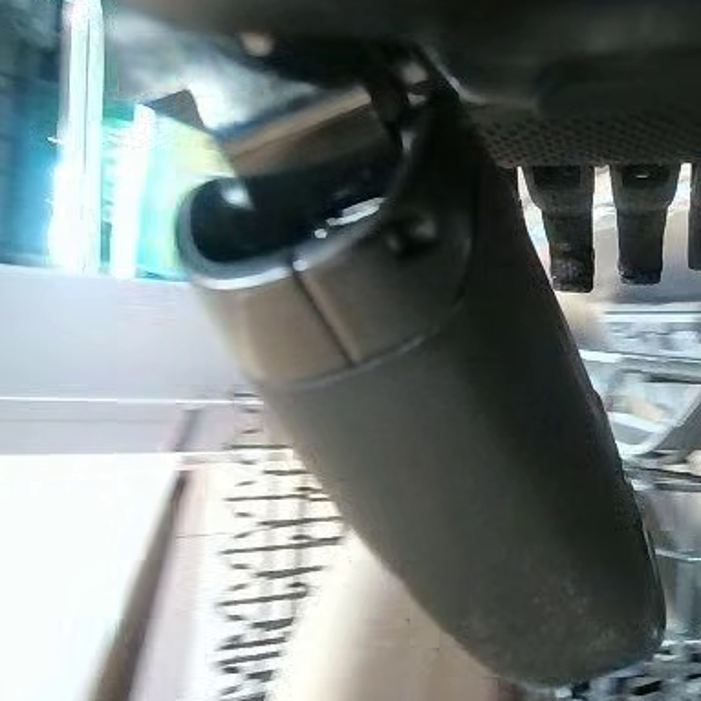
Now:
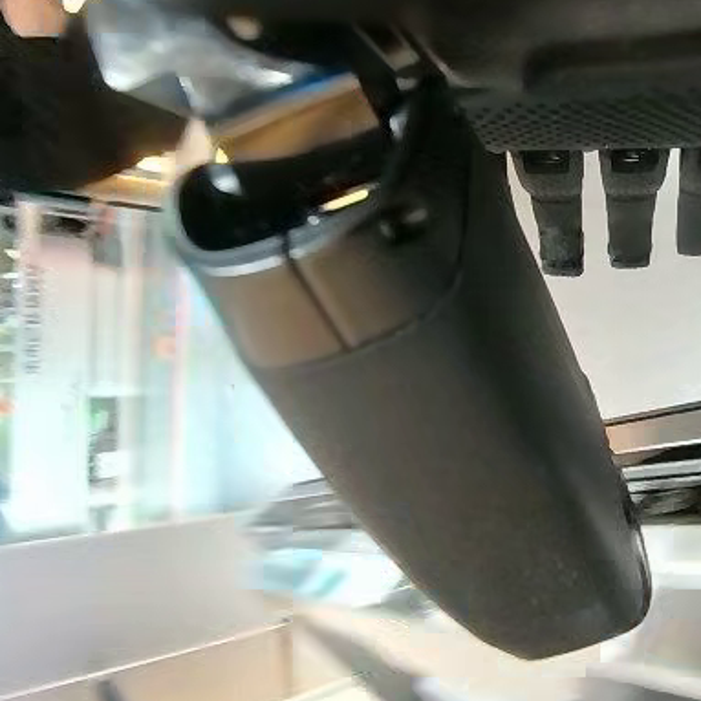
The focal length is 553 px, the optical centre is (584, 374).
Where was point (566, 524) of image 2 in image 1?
on the gripper
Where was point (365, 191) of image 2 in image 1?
moved
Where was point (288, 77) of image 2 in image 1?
moved
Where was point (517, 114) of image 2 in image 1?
on the gripper
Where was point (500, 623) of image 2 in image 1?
on the gripper
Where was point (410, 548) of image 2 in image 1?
on the gripper
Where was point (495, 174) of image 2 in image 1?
on the gripper
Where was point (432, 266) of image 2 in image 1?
on the gripper
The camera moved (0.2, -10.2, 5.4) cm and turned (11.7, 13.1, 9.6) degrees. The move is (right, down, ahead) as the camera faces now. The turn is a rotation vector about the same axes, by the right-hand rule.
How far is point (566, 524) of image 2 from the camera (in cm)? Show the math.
Match in image 1: it moves with the camera, so can't triangulate
Estimated depth ≈ 7.9 cm
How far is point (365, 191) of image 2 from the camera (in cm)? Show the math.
Match in image 1: it moved, so can't triangulate
Estimated depth ≈ 5.6 cm
